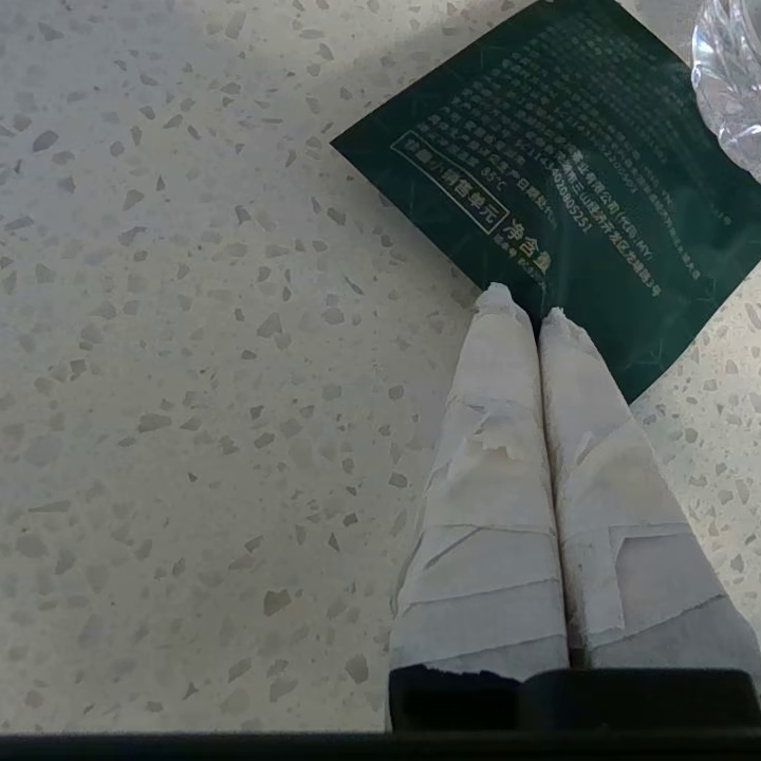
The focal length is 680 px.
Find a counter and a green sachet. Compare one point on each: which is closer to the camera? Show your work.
Counter: pixel (61, 370), depth ≈ 10.9 cm
Green sachet: pixel (567, 201), depth ≈ 13.2 cm
Compare the depths: 10.9 < 13.2
Closer: counter
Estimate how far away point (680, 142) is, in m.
0.145
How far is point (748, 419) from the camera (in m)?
0.136
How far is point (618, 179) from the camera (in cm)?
13.7
